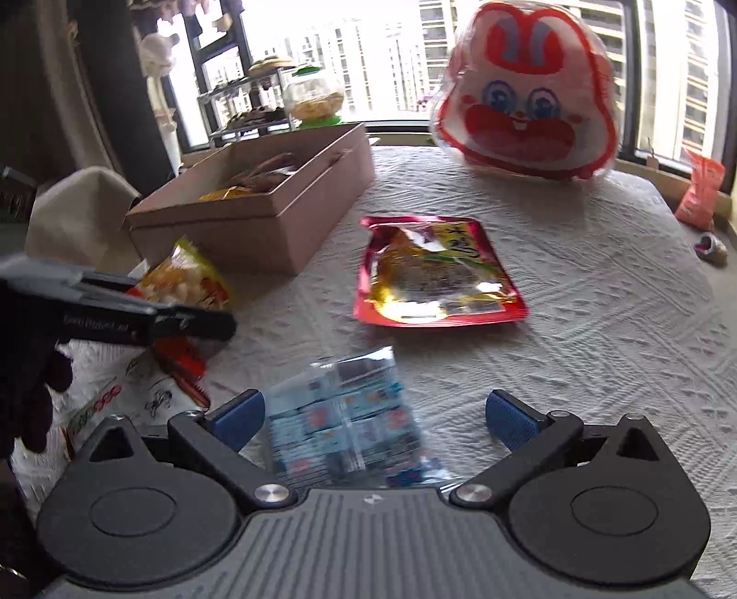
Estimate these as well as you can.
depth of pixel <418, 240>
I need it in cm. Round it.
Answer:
23 cm
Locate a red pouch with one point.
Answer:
<443, 272>
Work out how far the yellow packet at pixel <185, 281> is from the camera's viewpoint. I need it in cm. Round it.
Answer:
19 cm
